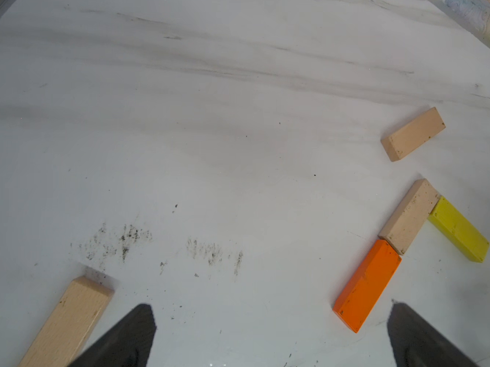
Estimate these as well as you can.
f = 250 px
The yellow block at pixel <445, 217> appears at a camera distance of 29.1 centimetres.
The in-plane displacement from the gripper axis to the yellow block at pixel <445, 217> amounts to 20.4 centimetres to the right and 8.1 centimetres down.
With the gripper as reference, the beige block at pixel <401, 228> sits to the right.
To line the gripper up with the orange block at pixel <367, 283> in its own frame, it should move 9.7 centimetres to the right and 11.4 centimetres down.
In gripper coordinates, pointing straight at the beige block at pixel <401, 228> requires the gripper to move down.
